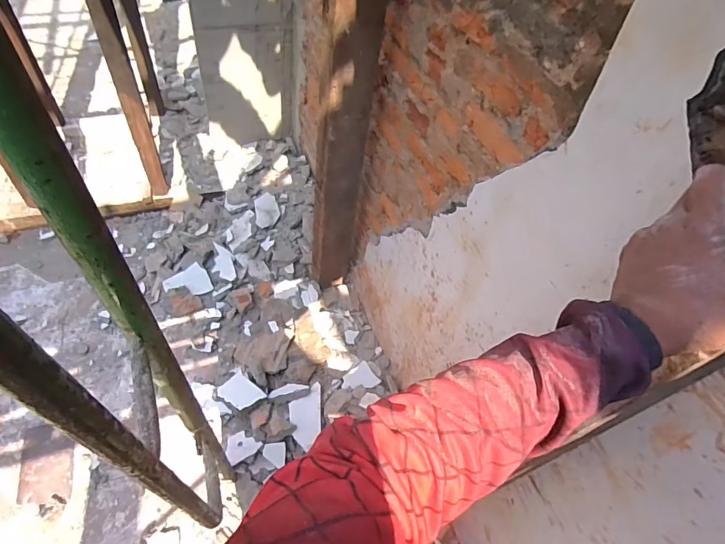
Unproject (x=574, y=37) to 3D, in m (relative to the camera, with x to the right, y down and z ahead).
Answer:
(0.268, -0.301, 0.576)

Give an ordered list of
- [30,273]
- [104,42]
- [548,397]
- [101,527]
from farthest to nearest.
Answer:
[30,273] > [104,42] > [101,527] > [548,397]

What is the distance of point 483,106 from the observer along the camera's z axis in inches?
30.14

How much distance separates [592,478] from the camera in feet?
2.25

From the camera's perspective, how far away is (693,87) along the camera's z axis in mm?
444

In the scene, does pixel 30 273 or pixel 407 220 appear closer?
pixel 407 220

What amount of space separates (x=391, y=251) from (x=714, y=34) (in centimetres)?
84.9

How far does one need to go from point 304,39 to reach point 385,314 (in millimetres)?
1068

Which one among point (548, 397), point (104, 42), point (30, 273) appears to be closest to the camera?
point (548, 397)

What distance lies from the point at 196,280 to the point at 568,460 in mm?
1303

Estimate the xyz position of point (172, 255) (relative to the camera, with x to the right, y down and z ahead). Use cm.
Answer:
(-76.1, -6.6, 161.9)

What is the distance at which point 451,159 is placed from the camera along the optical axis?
887mm

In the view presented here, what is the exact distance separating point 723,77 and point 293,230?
1.43 m

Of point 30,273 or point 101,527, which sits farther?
point 30,273

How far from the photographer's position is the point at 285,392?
51.14 inches

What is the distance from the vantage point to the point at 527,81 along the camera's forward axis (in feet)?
2.17

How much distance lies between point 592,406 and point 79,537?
134.7 centimetres

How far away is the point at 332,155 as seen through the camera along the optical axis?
3.646ft

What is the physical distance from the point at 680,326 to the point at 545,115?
0.43 metres

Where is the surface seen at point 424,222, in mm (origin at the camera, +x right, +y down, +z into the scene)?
(141, -116, 1023)

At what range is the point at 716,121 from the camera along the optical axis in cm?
45.5

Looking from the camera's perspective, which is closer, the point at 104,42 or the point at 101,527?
the point at 101,527

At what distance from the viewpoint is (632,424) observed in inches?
23.60
